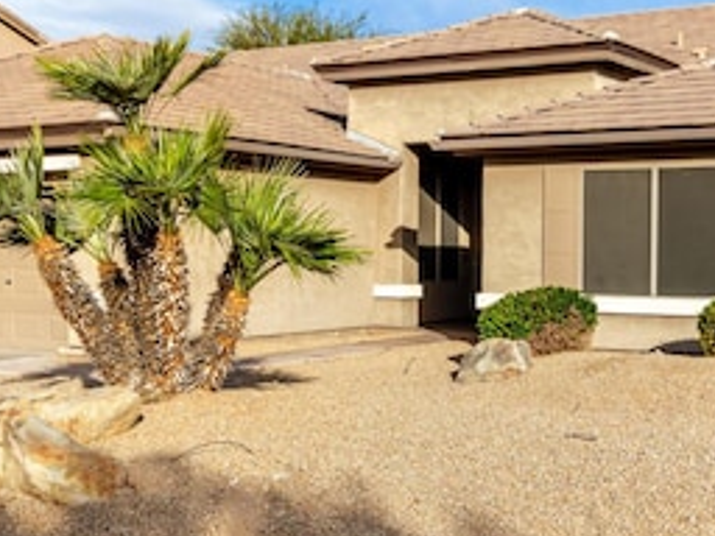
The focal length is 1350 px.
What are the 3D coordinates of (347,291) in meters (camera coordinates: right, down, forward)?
(-0.14, 0.35, 20.22)

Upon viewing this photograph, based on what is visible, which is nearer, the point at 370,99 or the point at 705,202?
the point at 705,202

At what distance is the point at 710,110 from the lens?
15870 mm

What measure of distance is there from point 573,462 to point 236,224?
3.58m

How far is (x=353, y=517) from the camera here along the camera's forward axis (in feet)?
25.6

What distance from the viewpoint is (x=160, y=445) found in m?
9.57

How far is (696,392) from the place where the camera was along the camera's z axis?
1170 centimetres

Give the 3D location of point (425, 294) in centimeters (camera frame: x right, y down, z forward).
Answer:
(108, 41, 2109)

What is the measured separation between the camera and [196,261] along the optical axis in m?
17.4

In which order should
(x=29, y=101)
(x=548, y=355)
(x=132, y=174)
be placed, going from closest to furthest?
(x=132, y=174) < (x=548, y=355) < (x=29, y=101)

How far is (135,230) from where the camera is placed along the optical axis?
442 inches

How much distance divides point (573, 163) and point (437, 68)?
12.3 feet

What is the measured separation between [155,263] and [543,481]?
411cm

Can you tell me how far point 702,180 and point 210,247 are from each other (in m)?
6.29

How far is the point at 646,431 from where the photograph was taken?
1011 cm

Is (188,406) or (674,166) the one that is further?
(674,166)

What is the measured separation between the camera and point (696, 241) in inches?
634

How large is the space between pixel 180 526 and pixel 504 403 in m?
4.41

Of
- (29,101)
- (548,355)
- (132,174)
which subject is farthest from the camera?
(29,101)

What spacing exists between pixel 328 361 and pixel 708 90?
19.0 feet

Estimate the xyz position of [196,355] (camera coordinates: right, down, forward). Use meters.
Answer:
(-1.35, 0.74, 11.39)

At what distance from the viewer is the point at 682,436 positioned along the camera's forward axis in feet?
32.4

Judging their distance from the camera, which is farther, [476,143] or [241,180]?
[476,143]
